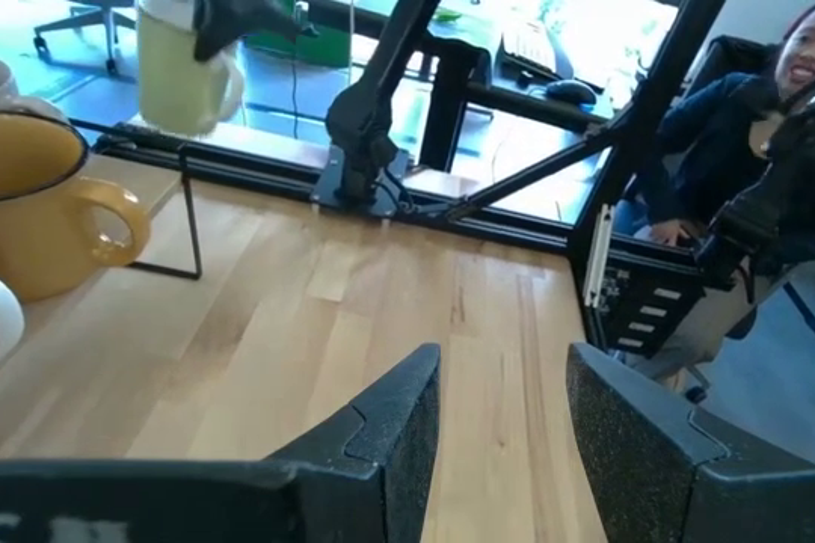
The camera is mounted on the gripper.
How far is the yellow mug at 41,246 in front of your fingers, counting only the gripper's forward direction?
0.220 m more.

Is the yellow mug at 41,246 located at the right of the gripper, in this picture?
Nope

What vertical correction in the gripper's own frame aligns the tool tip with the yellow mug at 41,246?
Move the gripper 0.038 m down.

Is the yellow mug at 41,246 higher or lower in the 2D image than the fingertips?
In the 2D image, the yellow mug at 41,246 appears higher than the fingertips.

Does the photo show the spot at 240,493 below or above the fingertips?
In the photo, the spot at 240,493 is below the fingertips.

